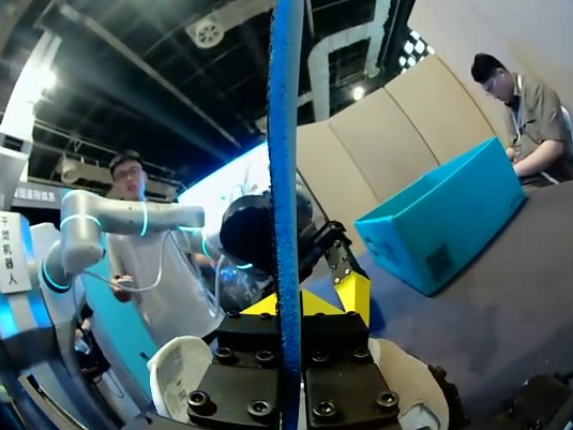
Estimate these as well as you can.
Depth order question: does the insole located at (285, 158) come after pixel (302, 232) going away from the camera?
no

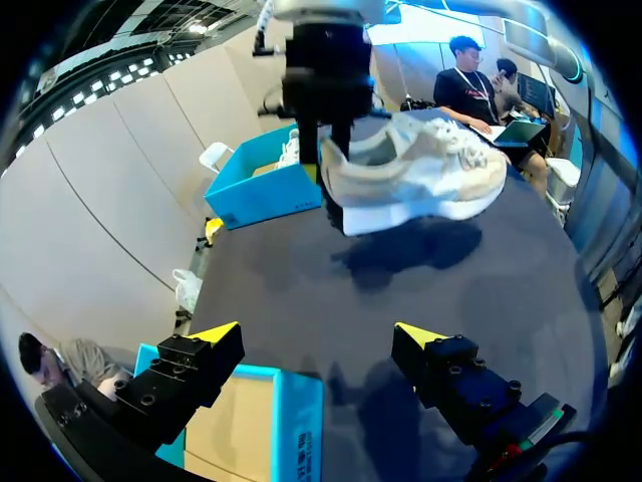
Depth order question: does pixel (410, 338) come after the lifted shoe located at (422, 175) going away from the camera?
no

